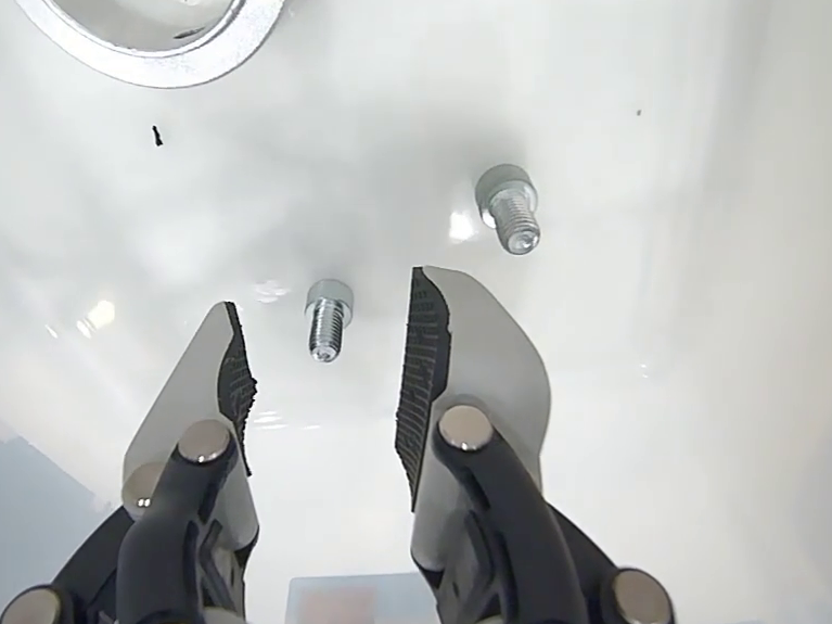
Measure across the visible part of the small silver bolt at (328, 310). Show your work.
Real size ≈ 2.2 cm
Opposite edges: (325, 363), (330, 280)
Apparent size = √((330 − 325)² + (363 − 280)²) = 83 px
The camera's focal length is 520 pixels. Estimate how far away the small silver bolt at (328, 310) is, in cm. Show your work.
Depth = focal length × real size / apparent size = 520 × 2.2 / 83 = 13.8 cm
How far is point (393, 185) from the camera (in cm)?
11.6
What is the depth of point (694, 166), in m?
0.108
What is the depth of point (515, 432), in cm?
8.9
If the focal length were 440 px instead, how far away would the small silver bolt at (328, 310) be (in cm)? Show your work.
Depth = focal length × real size / apparent size = 440 × 2.2 / 83 = 11.7 cm
